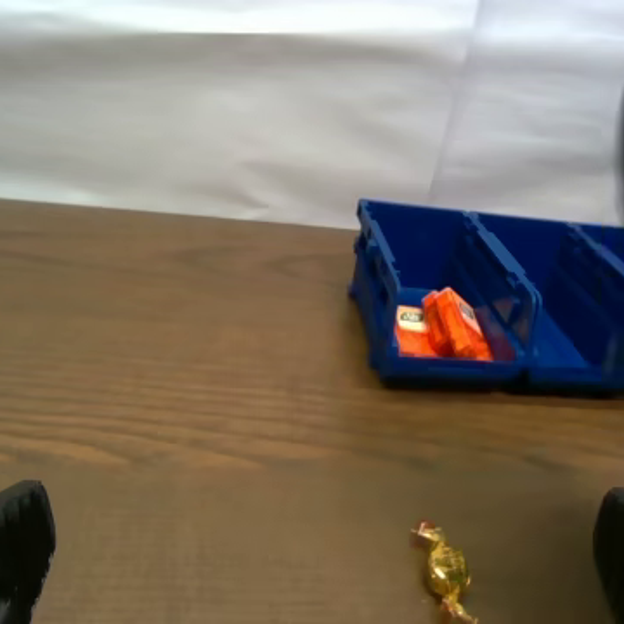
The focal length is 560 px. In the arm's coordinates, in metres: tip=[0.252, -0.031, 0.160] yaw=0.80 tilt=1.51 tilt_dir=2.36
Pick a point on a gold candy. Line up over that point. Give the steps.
Gold candy: at (442, 572)
Where the gripper would land: below the image
Offset right in the image ≈ 0.080 m
Offset up in the image ≈ 0.108 m
Image right, in the arm's axes = (cos(yaw), sin(yaw)) = (cos(0.80), sin(0.80)) = (0.697, 0.717)
Image up, in the arm's axes = (-sin(yaw), cos(yaw)) = (-0.717, 0.697)
Move = offset right · image right + offset up · image up = 0.080 · (0.697, 0.717) + 0.108 · (-0.717, 0.697) = (-0.022, 0.133) m
Goal = tip + move = (0.252, -0.031) + (-0.022, 0.133) = (0.230, 0.102) m
Length of the move = √((-0.022)² + 0.133²) = 0.135 m
Lined up before the move (within 0.02 m)? 0.135 ≥ 0.02, so no
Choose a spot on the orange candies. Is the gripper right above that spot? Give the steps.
Orange candies: at (442, 326)
Where the gripper would land: below the image
Offset right in the image ≈ 0.095 m
Offset up in the image ≈ 0.285 m
Image right, in the arm's axes = (cos(yaw), sin(yaw)) = (cos(0.80), sin(0.80)) = (0.697, 0.717)
Image up, in the arm's axes = (-sin(yaw), cos(yaw)) = (-0.717, 0.697)
Move = offset right · image right + offset up · image up = 0.095 · (0.697, 0.717) + 0.285 · (-0.717, 0.697) = (-0.138, 0.267) m
Goal = tip + move = (0.252, -0.031) + (-0.138, 0.267) = (0.114, 0.236) m
Length of the move = √((-0.138)² + 0.267²) = 0.301 m
Lined up (within 0.02 m)? 0.301 ≥ 0.02, so no
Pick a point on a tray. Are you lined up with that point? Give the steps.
Tray: at (465, 368)
Where the gripper would land: below the image
Offset right in the image ≈ 0.108 m
Offset up in the image ≈ 0.250 m
Image right, in the arm's axes = (cos(yaw), sin(yaw)) = (cos(0.80), sin(0.80)) = (0.697, 0.717)
Image up, in the arm's axes = (-sin(yaw), cos(yaw)) = (-0.717, 0.697)
Move = offset right · image right + offset up · image up = 0.108 · (0.697, 0.717) + 0.250 · (-0.717, 0.697) = (-0.104, 0.252) m
Goal = tip + move = (0.252, -0.031) + (-0.104, 0.252) = (0.148, 0.221) m
Length of the move = √((-0.104)² + 0.252²) = 0.273 m
Lined up (within 0.02 m)? 0.273 ≥ 0.02, so no
